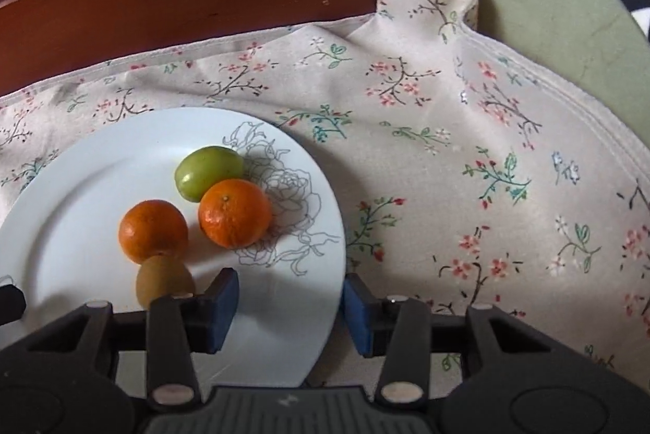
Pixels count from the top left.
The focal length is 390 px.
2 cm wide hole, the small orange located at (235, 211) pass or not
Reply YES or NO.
NO

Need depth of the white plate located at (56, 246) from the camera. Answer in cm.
17.6 cm

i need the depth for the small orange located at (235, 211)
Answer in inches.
6.4 in

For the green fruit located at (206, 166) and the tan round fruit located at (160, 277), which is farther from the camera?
the green fruit

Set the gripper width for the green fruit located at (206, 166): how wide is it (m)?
0.018 m

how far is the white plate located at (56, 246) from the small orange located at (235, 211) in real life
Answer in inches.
4.0 in

